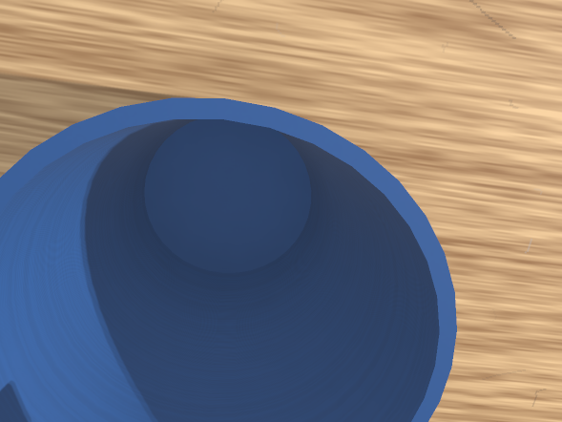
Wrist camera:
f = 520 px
The depth of the cup near 205,284 is 6.7 inches.
The depth of the spot at pixel 399,267 is 4.0 inches.
The depth of the spot at pixel 225,305 is 6.3 inches.
The depth of the spot at pixel 82,150 is 3.2 inches.
